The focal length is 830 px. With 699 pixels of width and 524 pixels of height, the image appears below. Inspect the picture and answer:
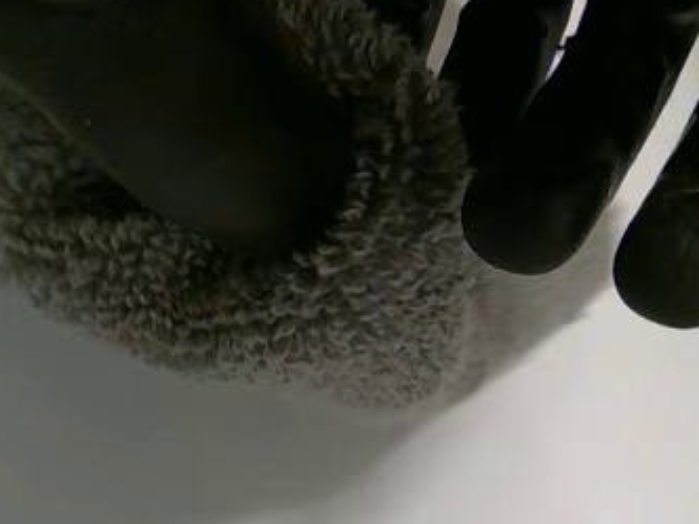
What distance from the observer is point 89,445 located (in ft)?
0.494

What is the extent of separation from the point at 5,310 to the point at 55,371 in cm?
1.4

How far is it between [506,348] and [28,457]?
0.464 feet

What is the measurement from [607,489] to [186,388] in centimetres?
14.5

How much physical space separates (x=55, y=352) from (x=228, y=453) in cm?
3.9

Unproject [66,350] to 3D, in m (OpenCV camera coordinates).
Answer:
(-0.052, 0.017, 0.156)

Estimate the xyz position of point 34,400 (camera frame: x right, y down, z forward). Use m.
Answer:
(-0.055, 0.025, 0.149)

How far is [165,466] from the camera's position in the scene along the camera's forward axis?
0.158 m

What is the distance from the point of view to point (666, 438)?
0.286 meters

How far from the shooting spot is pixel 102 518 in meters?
0.145

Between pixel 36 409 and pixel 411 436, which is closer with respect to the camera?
pixel 36 409

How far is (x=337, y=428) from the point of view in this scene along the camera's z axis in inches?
7.49

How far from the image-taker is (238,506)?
0.537ft

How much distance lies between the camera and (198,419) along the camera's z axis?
0.168 m

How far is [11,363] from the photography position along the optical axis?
0.150m

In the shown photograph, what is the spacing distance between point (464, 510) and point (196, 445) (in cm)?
7.6

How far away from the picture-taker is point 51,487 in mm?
143

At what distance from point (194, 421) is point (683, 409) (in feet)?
0.694

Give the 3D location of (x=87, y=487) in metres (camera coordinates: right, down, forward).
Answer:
(-0.046, 0.040, 0.146)
